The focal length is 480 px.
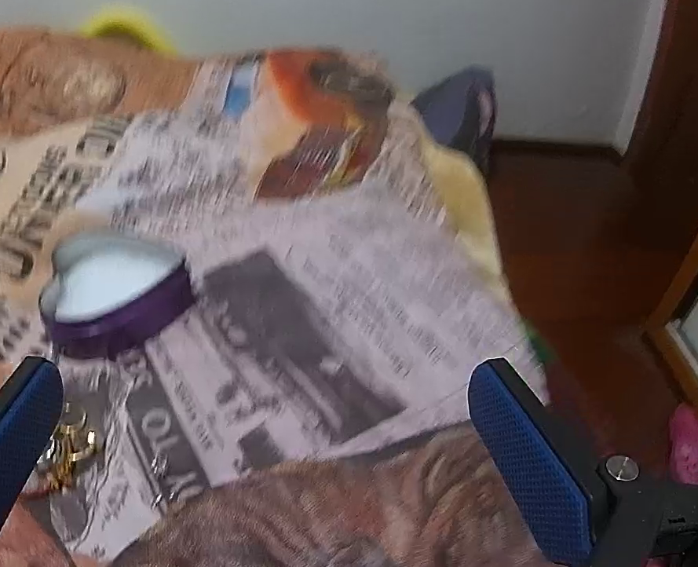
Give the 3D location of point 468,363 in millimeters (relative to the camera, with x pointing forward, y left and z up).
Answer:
(307, -78, -52)

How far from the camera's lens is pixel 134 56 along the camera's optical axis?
2.430 ft

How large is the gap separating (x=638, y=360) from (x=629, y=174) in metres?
1.161

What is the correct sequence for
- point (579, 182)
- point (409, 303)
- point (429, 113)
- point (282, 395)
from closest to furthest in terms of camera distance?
point (282, 395) < point (409, 303) < point (429, 113) < point (579, 182)

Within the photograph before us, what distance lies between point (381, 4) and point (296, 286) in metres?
1.367

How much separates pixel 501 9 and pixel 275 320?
161.3 centimetres

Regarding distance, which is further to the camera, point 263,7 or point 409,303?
point 263,7

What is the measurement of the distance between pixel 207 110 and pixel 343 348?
51.4 cm

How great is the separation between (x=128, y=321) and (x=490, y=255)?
16.14 inches

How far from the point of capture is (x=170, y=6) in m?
1.222

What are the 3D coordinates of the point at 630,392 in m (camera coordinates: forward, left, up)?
(1.033, -0.701, -0.280)

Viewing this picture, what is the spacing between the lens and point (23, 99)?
21.23 inches

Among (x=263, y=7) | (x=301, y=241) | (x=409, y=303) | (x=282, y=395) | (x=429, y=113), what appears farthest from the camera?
(x=429, y=113)

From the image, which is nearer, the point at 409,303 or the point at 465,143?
the point at 409,303

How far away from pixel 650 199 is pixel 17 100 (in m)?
2.156

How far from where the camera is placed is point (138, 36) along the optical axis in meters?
1.239

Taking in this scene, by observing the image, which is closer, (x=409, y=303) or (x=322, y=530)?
(x=322, y=530)

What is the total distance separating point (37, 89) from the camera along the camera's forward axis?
55.1 cm

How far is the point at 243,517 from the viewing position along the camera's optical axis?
0.200m

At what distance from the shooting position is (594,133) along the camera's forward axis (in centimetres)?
192.1

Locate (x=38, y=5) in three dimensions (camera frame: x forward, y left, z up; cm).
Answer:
(109.0, 93.8, 85.4)

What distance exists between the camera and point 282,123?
636 mm

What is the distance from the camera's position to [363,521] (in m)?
0.208
